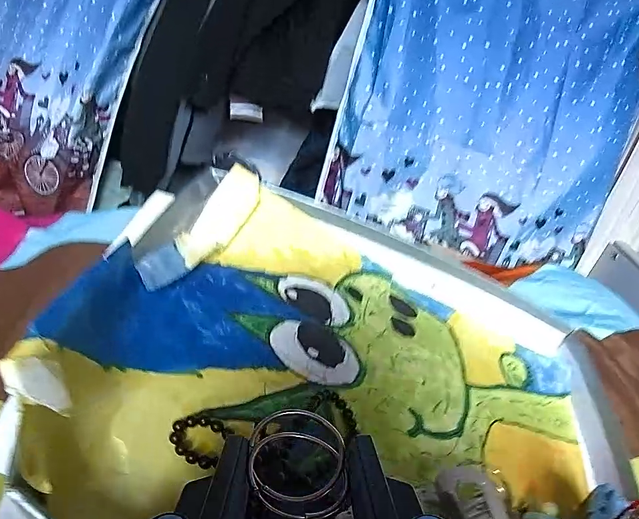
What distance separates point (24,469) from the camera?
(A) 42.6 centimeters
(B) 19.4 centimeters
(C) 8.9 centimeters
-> C
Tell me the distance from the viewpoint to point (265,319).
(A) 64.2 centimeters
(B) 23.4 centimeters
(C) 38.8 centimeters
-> B
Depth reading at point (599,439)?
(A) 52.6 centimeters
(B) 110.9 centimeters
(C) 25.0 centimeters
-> C
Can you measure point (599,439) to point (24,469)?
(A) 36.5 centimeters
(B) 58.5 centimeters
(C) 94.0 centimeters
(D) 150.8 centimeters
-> A
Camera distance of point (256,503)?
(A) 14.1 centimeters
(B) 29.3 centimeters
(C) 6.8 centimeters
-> A
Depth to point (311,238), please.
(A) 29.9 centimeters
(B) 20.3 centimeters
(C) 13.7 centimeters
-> A
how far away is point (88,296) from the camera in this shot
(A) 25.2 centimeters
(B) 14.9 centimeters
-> B
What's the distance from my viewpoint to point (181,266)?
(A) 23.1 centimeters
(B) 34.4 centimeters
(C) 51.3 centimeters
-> A
